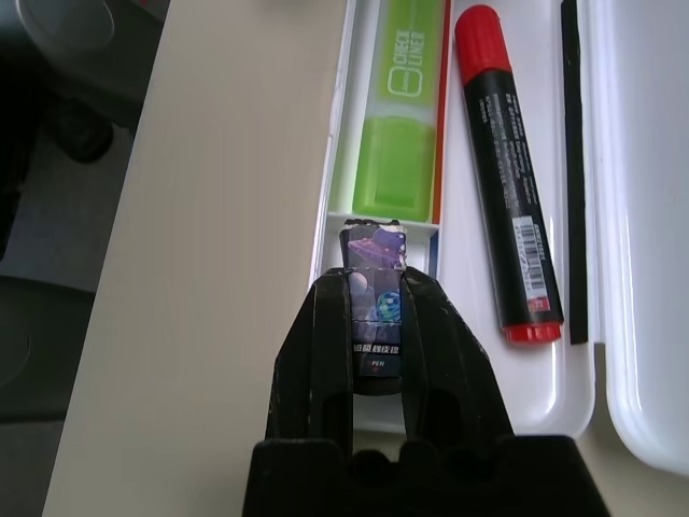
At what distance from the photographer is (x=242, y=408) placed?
0.429ft

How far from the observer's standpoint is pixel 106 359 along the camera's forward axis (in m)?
0.132

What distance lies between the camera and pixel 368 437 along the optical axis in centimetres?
13.2

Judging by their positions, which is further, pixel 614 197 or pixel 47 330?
pixel 47 330

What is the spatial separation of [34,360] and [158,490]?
19.6 centimetres

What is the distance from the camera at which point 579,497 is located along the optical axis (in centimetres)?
5.5

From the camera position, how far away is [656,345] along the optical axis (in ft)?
0.378

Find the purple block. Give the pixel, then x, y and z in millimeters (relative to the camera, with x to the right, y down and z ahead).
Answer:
(376, 290), at (10, 8, 108)

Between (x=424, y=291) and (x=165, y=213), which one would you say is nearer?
(x=424, y=291)

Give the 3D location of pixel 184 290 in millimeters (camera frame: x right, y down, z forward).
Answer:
(-50, 10, 138)

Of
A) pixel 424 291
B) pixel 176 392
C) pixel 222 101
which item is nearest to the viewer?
pixel 424 291

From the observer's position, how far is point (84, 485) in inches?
4.85

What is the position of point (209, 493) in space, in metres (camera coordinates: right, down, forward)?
(-0.038, 0.070, 0.124)

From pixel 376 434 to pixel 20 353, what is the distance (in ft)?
0.794

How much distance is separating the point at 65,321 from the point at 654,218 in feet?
1.058

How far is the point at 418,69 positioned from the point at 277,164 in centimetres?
6.0

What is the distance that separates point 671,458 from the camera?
4.07 inches

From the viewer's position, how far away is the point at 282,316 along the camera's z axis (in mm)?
138
